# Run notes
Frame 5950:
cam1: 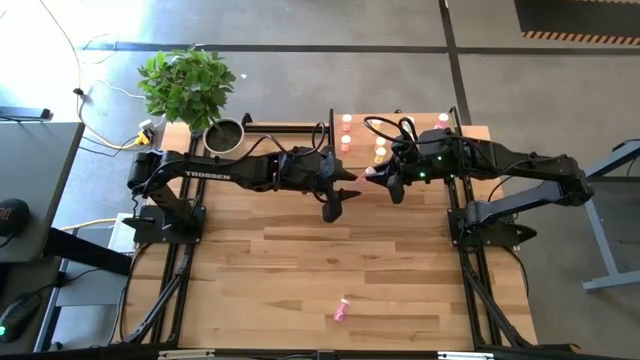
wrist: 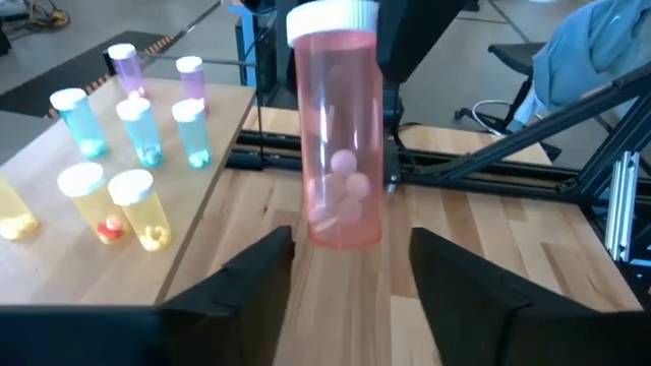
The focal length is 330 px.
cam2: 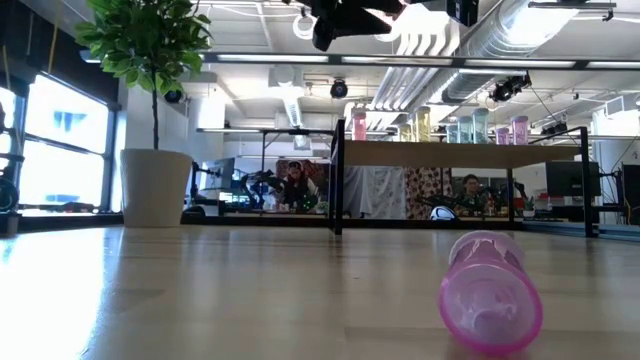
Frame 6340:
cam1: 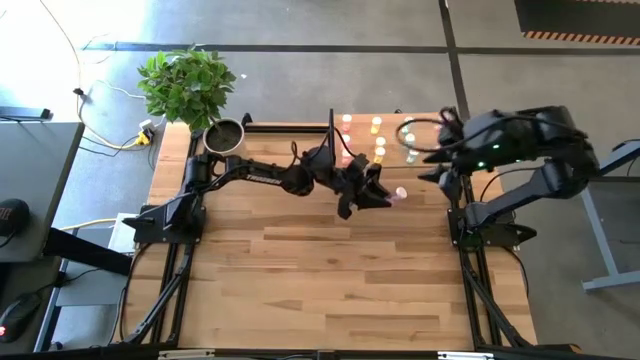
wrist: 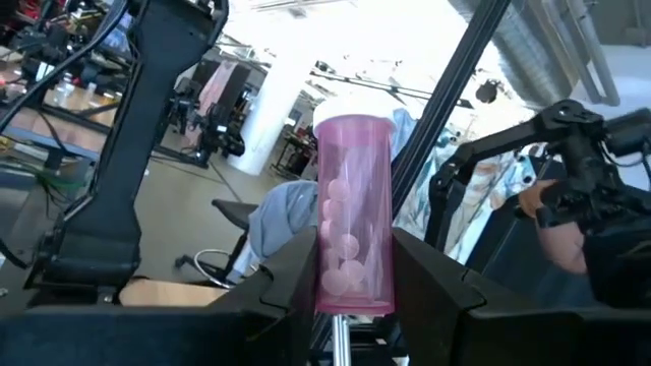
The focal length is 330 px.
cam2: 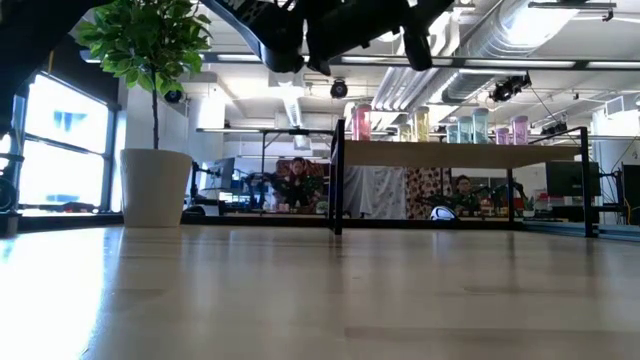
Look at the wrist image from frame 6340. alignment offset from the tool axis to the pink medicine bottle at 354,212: 0.1 inches left / 0.6 inches up.
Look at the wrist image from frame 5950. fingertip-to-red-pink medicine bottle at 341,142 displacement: 0.3 inches left / 1.4 inches up / 0.4 inches back.
